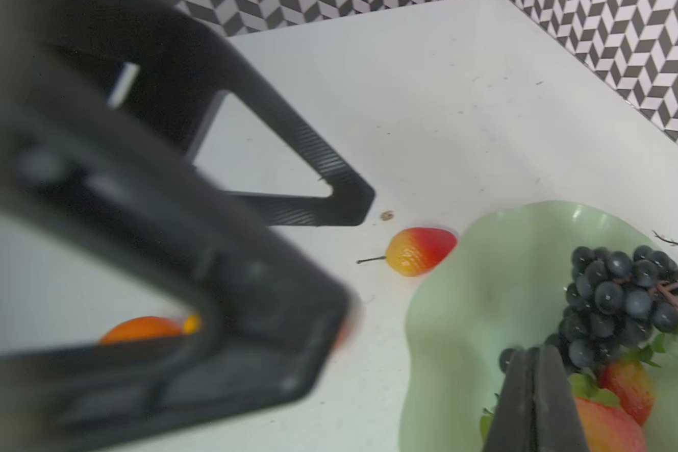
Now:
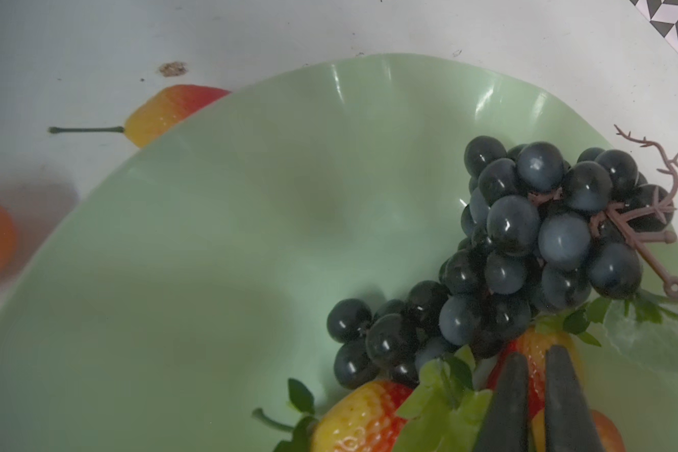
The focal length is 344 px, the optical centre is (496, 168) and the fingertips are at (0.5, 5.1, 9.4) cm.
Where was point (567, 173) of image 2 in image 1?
[633, 267]
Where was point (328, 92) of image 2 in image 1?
[496, 227]
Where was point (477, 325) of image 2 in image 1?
[592, 354]
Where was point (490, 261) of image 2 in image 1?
[592, 318]
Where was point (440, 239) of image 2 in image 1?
[552, 306]
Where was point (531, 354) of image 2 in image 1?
[620, 374]
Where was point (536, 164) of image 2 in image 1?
[616, 263]
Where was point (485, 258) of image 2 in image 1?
[589, 317]
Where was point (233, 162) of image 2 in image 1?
[449, 273]
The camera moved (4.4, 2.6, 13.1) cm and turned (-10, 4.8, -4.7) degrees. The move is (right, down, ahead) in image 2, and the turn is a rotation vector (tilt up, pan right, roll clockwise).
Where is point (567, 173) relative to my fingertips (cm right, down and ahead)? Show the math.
Same point in image 1: (633, 267)
Lens distortion: small, but non-square pixels can throw off triangulation
Estimated depth: about 12.2 cm
Right of the camera = (x - centre x) * depth / focal length = (567 - 496) * 12.2 / 344 = 2.5 cm
Down from the camera = (y - centre y) * depth / focal length = (173 - 168) * 12.2 / 344 = 0.2 cm
Offset = (right, down, depth) - fingertips = (2.5, 0.2, 12.2) - (0.5, 5.1, 9.4) = (2.0, -4.9, 2.8) cm
Would the fingertips close on that exact spot? no
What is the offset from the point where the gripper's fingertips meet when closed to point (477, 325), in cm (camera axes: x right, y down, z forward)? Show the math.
Same point in image 1: (592, 354)
Lens distortion: small
Without the rotation = (592, 354) rotated by (10, -4.8, 4.7) degrees = (544, 285)
Disparity in x = 544 - 477 = 67 px
Pixels from centre = 544 - 496 = 48 px
Depth = (focal length * move right - pixels from centre * move ahead) / disparity = (344 * 4.4 - 48 * 13.1) / 67 = (1513.6 - 628.8) / 67 = 884.8 / 67 = 13.2 cm
Right of the camera: about -0.7 cm
Down from the camera: about 5.6 cm
Offset = (right, down, depth) - fingertips = (-0.7, 5.6, 13.2) - (0.5, 5.1, 9.4) = (-1.2, 0.5, 3.8) cm
Would the fingertips close on that exact spot? no
